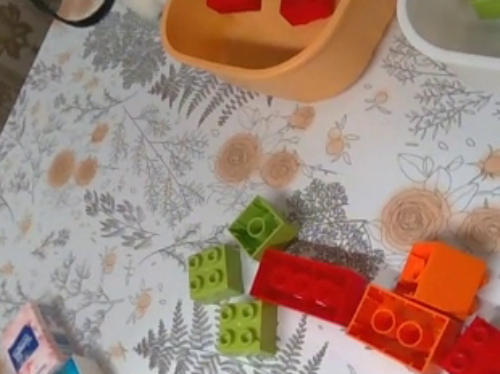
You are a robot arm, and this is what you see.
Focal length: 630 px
If the box drawn around the orange brick @ (442, 276) is expanded until it covers the smaller lime green brick @ (249, 319) too, which vertical edge of the box stays where it was, the left or right one?
right

A pointer held at the smaller lime green brick @ (249, 319) should indicate the orange brick @ (442, 276). Which way in the image does it aim horizontally, right or left?
right

